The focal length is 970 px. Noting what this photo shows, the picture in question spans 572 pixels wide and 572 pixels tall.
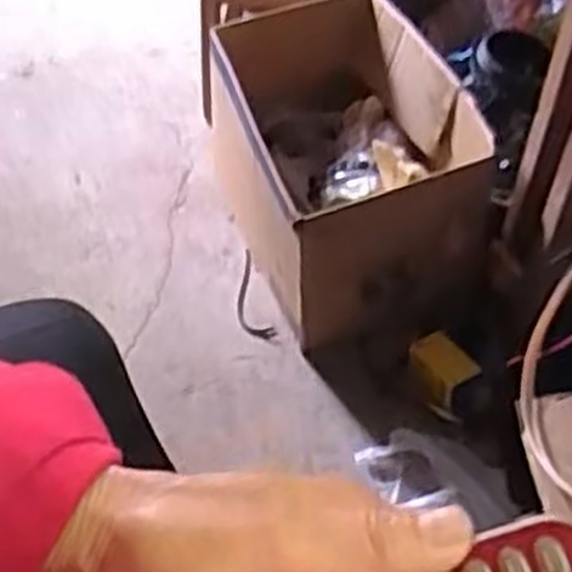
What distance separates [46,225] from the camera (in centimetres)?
135.5

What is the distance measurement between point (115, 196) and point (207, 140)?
169mm

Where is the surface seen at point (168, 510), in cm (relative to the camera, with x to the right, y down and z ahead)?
(-3.6, 6.8, 30.1)

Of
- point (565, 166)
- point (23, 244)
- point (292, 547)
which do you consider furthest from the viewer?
point (23, 244)

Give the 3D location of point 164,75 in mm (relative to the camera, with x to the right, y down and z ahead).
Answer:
(-196, -339, 1523)

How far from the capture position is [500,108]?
130.8 centimetres

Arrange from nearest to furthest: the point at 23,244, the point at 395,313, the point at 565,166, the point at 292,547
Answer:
the point at 292,547 < the point at 565,166 < the point at 395,313 < the point at 23,244

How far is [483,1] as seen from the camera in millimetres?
1391

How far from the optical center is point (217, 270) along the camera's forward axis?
1296 mm

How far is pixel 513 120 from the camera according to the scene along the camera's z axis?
4.308ft

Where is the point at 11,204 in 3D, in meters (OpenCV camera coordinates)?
(-0.397, -0.117, 1.365)

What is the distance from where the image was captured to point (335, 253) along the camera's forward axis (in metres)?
1.081

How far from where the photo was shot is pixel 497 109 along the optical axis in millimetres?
1310

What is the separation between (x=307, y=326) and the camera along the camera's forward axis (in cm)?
117.2

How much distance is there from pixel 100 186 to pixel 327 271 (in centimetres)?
43.5

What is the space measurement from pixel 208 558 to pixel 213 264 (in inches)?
40.36

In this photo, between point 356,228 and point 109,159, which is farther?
point 109,159

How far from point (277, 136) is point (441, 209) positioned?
334 millimetres

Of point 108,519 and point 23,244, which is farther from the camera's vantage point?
point 23,244

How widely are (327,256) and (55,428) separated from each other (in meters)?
0.769

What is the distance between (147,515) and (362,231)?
797 mm

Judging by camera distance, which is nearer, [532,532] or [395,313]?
[532,532]

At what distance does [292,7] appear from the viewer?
1.239 metres
